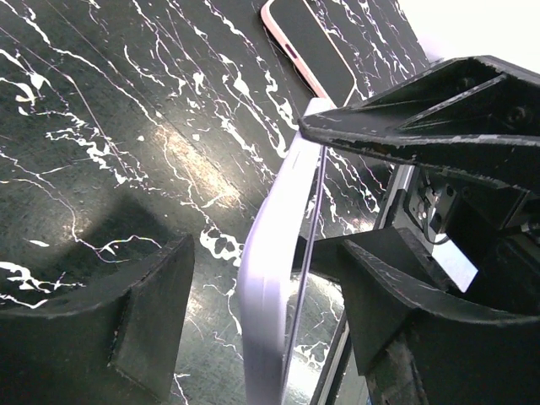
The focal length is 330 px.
> i need the depth for point (417, 121)
(in mm)
126
> i need the depth for point (240, 225)
(in mm)
309
> i need the depth for point (502, 92)
(in mm)
125
> i need the depth for point (327, 283)
(in mm)
376
> i need the depth for point (405, 392)
(in mm)
78
> i need the depth for point (413, 29)
(in mm)
619
